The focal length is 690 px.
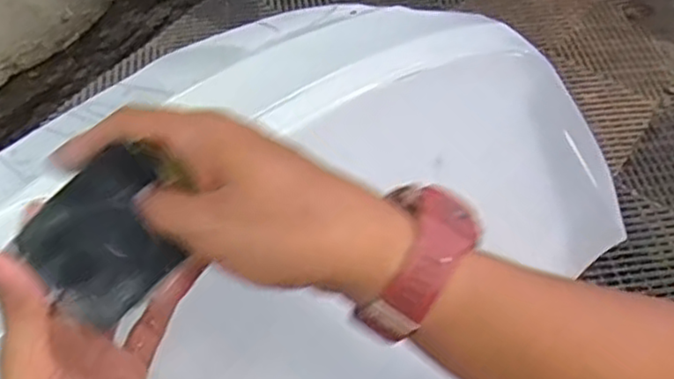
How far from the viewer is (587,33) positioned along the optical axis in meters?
1.211

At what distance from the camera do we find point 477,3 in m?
1.274

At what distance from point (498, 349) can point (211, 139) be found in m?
0.158

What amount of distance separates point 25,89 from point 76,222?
3.371 ft

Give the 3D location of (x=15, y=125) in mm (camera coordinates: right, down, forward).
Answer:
(-598, -119, 1281)

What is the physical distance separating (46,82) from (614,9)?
1.064 m

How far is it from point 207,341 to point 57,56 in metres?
0.901

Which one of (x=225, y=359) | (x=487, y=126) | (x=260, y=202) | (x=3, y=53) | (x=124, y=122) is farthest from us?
(x=3, y=53)

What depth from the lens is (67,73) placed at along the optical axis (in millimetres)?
1339

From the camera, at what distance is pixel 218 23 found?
126.1 centimetres

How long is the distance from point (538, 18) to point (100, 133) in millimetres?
1048

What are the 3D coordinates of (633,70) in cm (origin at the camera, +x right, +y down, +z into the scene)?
(51.9, -20.7, 119.1)

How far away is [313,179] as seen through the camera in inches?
12.12

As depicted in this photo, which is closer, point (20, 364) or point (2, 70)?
point (20, 364)

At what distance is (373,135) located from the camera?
2.150ft

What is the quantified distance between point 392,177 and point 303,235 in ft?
1.241

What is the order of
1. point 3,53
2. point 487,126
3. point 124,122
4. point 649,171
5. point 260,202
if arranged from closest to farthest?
1. point 260,202
2. point 124,122
3. point 487,126
4. point 649,171
5. point 3,53

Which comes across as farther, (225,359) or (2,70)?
(2,70)

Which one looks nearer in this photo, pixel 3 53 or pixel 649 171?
pixel 649 171

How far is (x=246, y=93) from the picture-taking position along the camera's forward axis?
704 mm

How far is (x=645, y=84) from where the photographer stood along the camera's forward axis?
3.862 feet

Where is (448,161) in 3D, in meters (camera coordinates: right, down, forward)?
(0.110, -0.027, 0.672)

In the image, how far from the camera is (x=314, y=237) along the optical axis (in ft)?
0.963
